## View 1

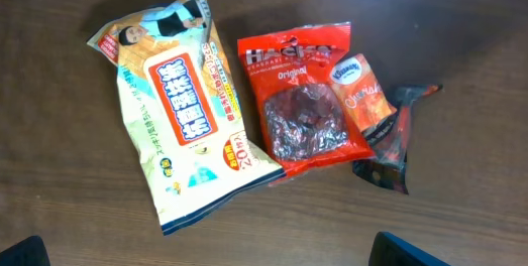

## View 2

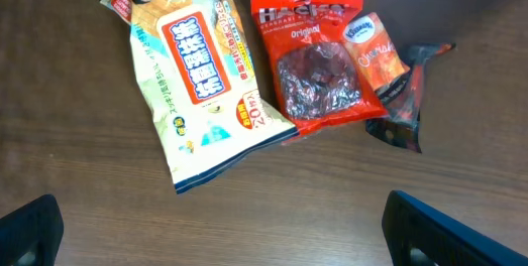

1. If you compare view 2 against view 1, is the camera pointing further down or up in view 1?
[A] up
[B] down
[A] up
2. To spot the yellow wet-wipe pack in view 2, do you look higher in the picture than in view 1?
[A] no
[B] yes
[B] yes
